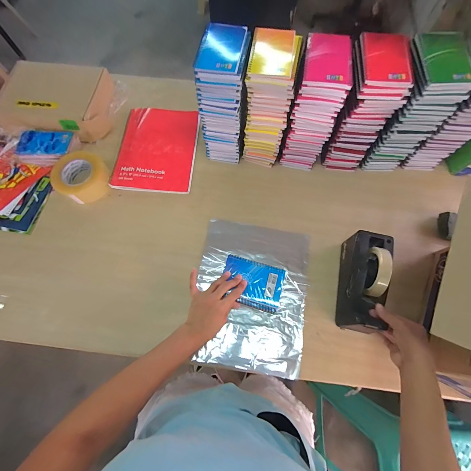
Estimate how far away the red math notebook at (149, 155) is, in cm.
68.0
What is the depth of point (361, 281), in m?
0.467
